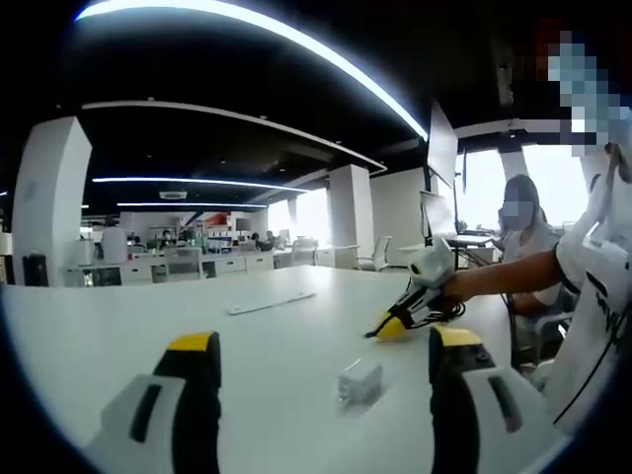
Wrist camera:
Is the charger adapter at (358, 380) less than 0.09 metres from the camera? no
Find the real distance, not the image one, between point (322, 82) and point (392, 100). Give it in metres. 0.940 metres
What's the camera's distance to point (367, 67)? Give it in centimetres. 190.4 centimetres
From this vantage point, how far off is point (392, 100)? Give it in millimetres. 2037 millimetres
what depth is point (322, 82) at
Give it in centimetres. 219.5 centimetres
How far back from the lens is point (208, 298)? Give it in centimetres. 60.5 centimetres
